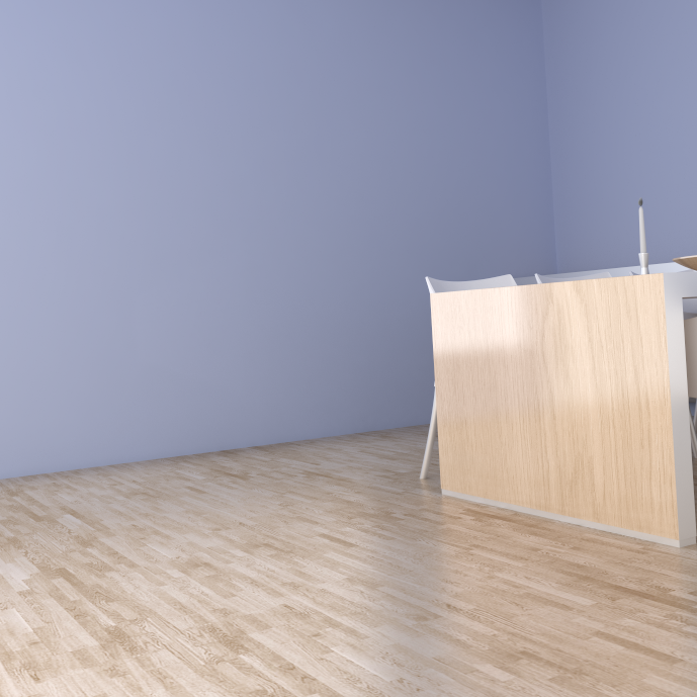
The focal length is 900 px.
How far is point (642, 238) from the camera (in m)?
3.567
